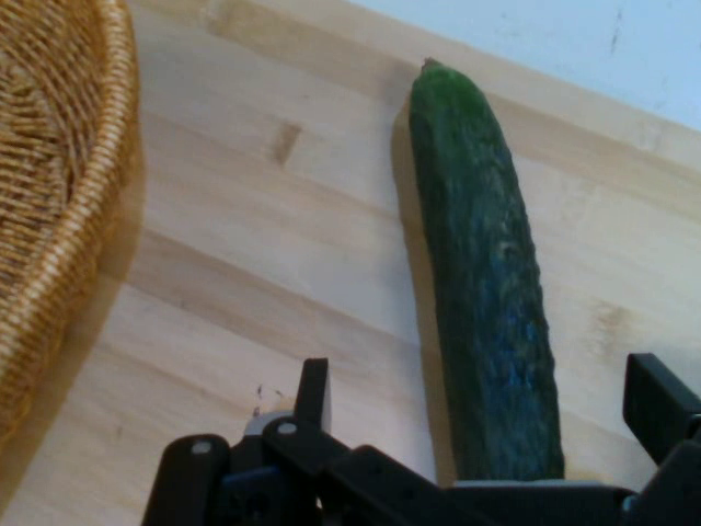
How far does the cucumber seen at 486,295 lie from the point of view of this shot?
The camera sees the cucumber seen at 486,295 at a depth of 22.6 centimeters.
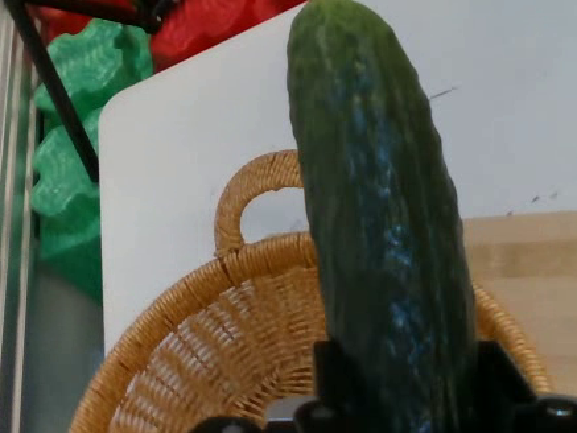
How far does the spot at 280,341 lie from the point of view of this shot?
The camera sees the spot at 280,341 at a depth of 49.0 centimeters.
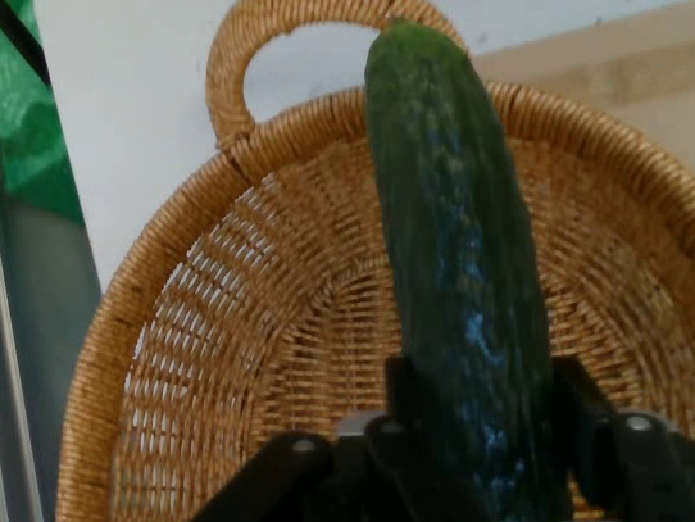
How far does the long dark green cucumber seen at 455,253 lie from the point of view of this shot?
The camera sees the long dark green cucumber seen at 455,253 at a depth of 16.3 centimeters.
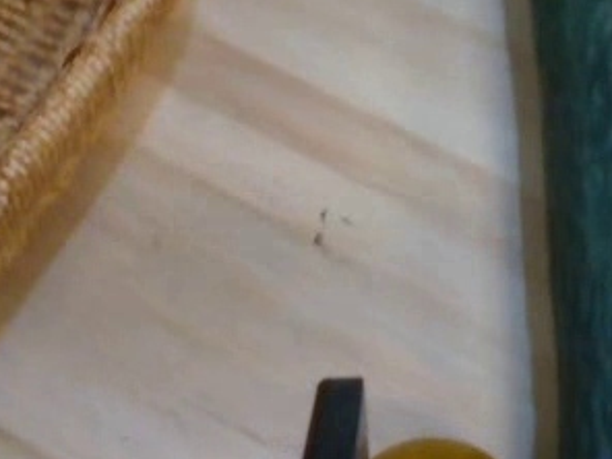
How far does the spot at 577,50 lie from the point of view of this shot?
The camera sees the spot at 577,50 at a depth of 37.7 centimeters.
